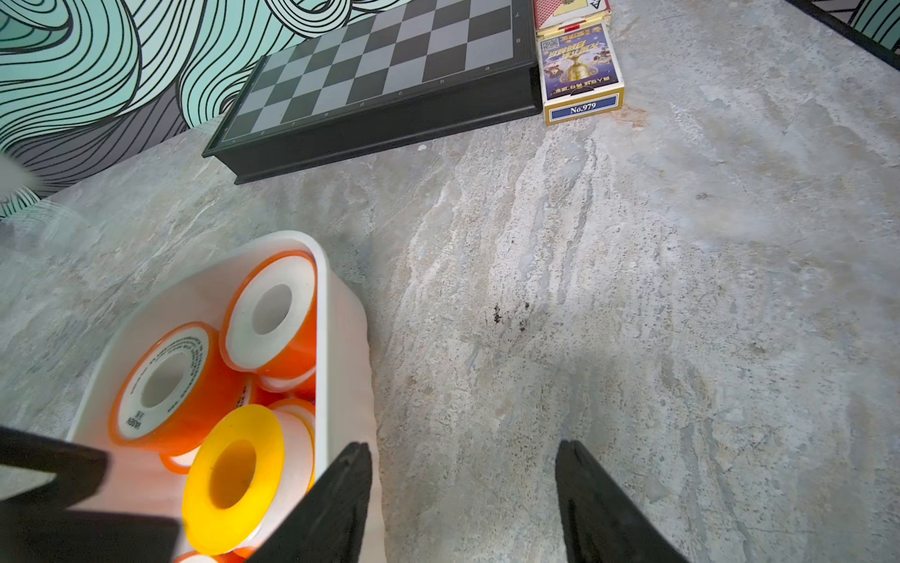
Question: If the screen darkens row by row starting at the bottom, which of the orange-rimmed white-faced spool at (267, 345) or the small yellow plastic spool at (260, 432) goes dark first?
Answer: The small yellow plastic spool.

Question: If the orange-rimmed white-faced spool at (267, 345) slid straight toward the gripper, which way would it move across this image, left or right?
Answer: Right.

Question: Would telling the robot to swing its gripper leftward in the camera frame send it toward it or away from it, with respect to the small yellow plastic spool at (260, 432)?
Answer: Toward it.

